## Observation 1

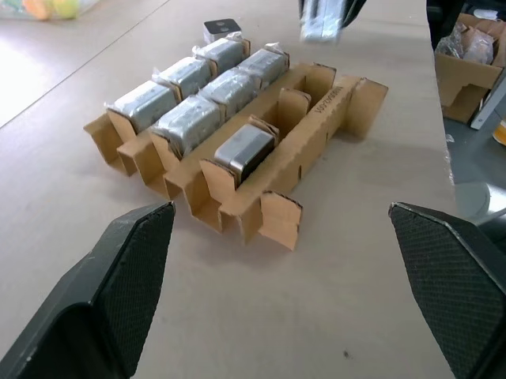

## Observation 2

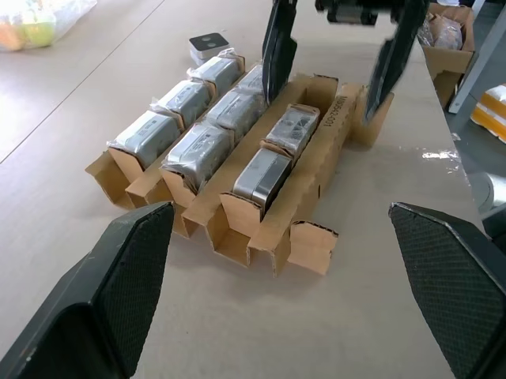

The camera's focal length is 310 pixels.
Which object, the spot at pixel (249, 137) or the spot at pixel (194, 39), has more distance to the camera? the spot at pixel (194, 39)
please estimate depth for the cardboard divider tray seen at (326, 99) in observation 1 248mm
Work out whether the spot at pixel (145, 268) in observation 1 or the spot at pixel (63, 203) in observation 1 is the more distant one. the spot at pixel (63, 203) in observation 1
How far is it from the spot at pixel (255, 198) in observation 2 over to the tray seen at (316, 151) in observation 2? 62mm
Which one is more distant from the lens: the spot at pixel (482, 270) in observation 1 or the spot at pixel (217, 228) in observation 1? the spot at pixel (217, 228) in observation 1
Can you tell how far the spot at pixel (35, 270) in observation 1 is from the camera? 176mm
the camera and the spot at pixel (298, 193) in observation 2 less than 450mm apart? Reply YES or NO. YES
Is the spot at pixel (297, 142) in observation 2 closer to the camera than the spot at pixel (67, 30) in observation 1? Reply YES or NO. YES
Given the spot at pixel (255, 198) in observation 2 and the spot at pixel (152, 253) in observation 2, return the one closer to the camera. the spot at pixel (152, 253) in observation 2
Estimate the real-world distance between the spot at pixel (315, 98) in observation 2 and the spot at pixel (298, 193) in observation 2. 115mm
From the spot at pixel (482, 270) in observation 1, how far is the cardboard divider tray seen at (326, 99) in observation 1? 207mm
